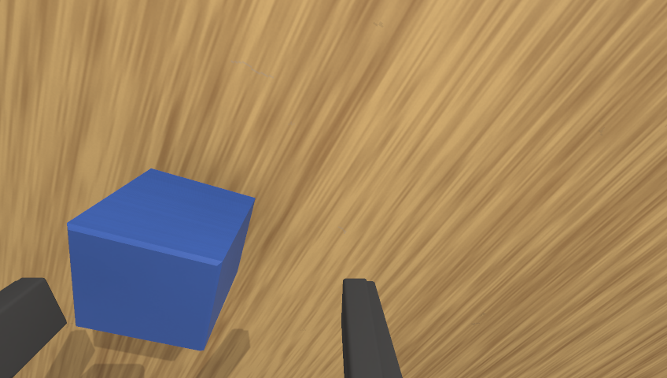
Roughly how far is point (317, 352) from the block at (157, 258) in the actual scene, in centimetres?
13 cm
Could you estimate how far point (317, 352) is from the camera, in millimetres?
183 mm
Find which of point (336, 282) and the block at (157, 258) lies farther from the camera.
point (336, 282)
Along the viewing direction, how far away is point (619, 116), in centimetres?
12 cm
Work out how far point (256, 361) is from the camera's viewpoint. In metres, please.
0.19 m
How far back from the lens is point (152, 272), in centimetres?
9 cm
